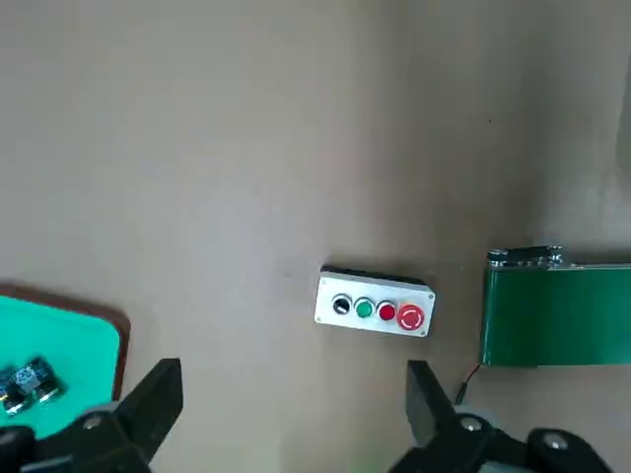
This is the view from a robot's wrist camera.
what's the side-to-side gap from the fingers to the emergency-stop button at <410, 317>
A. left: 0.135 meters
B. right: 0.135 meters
B. right: 0.135 meters

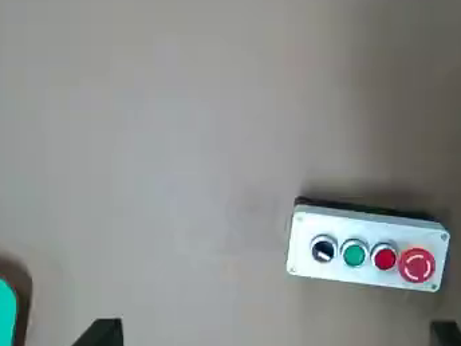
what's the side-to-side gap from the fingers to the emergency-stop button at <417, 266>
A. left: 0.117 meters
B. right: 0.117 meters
B. right: 0.117 meters

